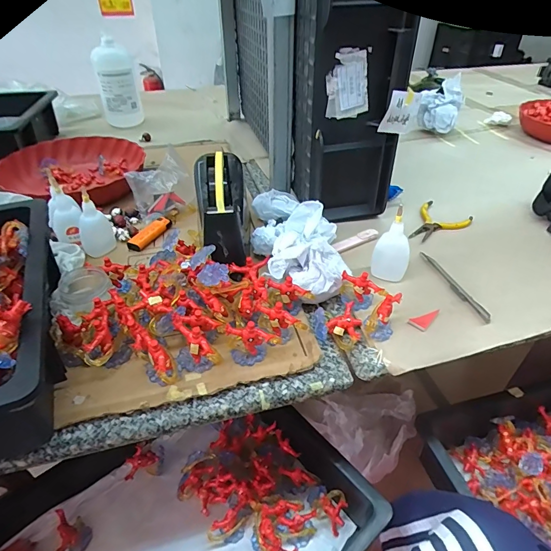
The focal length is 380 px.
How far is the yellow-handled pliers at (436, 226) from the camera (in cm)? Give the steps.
Edges: (421, 206), (470, 225)
True size across the line of sight ≈ 8.3 cm
Size in the image = sqrt((470 - 421)^2 + (225 - 206)^2) = 53 px
Distance = focal length * true size / size in the image = 380 * 8.3 / 53 = 59.5 cm
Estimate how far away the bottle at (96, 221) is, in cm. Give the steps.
Edges: (82, 188), (103, 256)
True size across the line of sight ≈ 10.1 cm
Size in the image = sqrt((103 - 82)^2 + (256 - 188)^2) = 71 px
Distance = focal length * true size / size in the image = 380 * 10.1 / 71 = 54.1 cm
